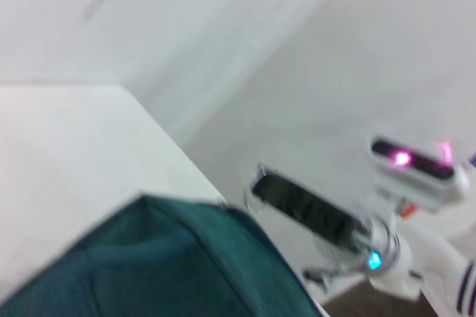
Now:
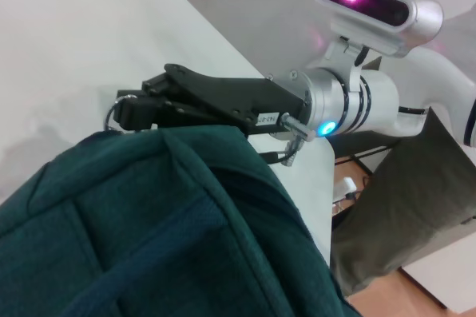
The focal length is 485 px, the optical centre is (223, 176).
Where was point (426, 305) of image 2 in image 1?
out of view
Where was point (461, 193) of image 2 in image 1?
out of view
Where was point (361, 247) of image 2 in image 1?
out of view
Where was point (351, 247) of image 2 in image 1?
out of view
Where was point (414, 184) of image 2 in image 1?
out of view
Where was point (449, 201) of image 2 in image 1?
out of view
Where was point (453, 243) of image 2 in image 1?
out of view
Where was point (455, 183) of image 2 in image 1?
out of view
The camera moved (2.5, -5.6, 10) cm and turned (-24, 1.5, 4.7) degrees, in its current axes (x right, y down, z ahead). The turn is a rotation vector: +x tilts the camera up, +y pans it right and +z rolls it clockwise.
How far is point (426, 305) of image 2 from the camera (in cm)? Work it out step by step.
In image 1: out of view, so can't triangulate
Estimated depth ≈ 209.0 cm
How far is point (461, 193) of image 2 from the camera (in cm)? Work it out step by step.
In image 1: out of view, so can't triangulate
Estimated depth ≈ 86.1 cm
